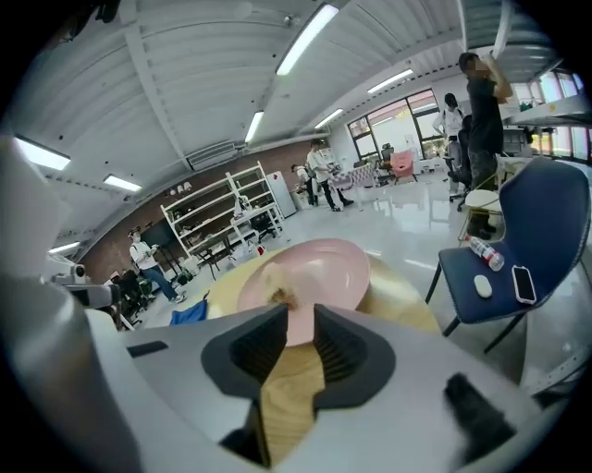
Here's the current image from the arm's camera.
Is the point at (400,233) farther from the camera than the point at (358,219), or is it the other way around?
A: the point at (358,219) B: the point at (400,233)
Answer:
A
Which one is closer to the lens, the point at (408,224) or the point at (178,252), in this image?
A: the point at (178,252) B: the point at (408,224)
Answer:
B
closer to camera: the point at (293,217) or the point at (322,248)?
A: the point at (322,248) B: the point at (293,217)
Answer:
A
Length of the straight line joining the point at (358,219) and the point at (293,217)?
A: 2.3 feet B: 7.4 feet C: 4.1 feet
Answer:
B
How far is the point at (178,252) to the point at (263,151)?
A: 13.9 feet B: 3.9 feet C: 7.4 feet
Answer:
A
